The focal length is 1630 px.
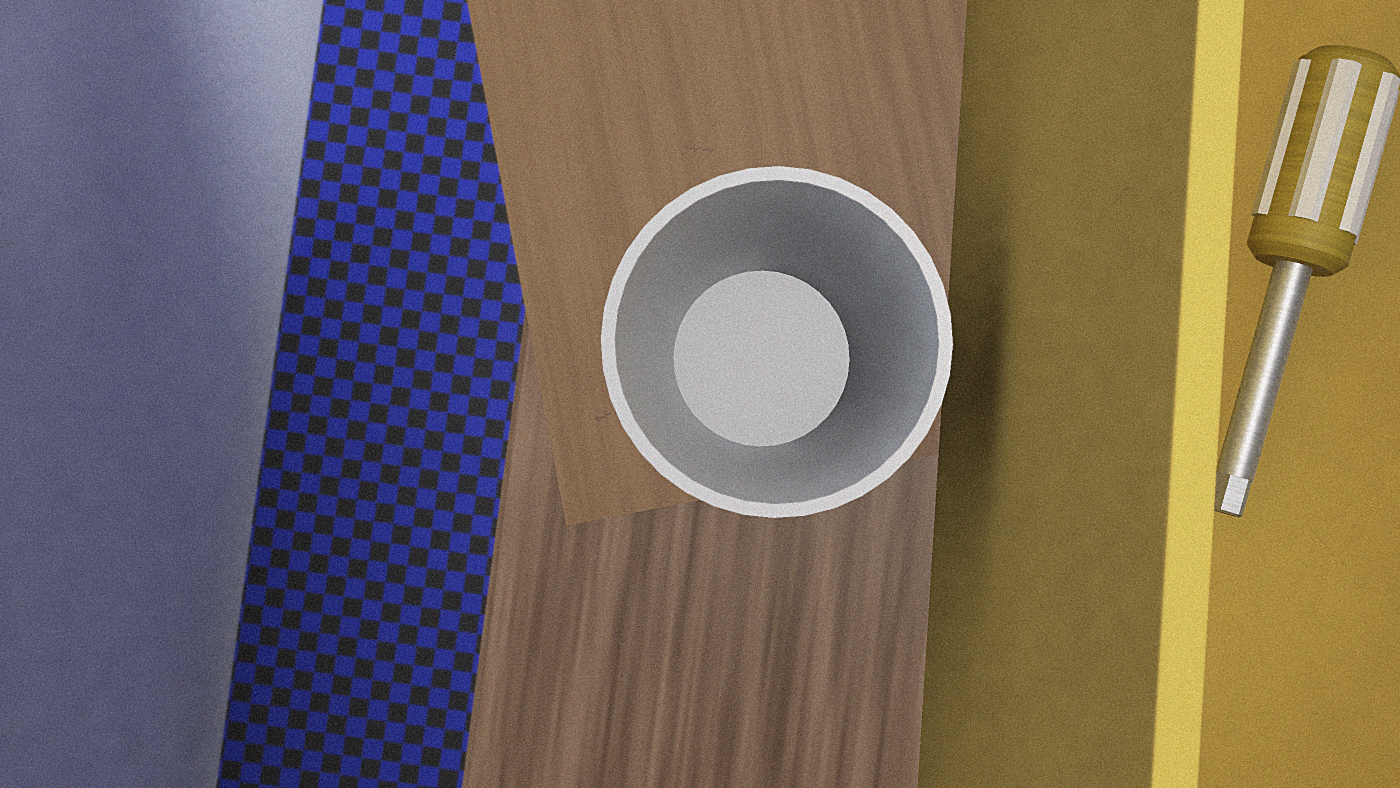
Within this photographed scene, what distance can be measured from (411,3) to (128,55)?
1.309ft

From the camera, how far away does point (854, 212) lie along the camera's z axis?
365mm

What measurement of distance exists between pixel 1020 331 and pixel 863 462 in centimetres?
5.0

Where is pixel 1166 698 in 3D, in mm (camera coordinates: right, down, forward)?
(65, 42, 227)

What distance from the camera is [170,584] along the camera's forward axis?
1.045 meters

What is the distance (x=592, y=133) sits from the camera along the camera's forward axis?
0.449m

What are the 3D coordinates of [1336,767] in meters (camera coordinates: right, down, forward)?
(0.173, 0.102, 0.443)

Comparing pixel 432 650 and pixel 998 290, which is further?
pixel 432 650

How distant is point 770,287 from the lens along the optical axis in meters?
0.444

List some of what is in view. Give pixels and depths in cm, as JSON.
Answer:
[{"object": "screwdriver", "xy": [1305, 225], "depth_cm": 41.9}]

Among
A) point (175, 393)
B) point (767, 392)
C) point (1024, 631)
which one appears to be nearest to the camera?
point (1024, 631)

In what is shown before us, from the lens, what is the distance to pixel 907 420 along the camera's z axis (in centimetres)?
36.5

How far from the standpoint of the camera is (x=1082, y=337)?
28.6 cm

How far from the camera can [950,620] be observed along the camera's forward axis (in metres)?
0.408

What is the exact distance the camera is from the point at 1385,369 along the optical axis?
445 mm

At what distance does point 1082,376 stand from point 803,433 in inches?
6.48

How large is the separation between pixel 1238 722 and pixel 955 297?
0.140 metres

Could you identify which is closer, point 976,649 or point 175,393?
point 976,649
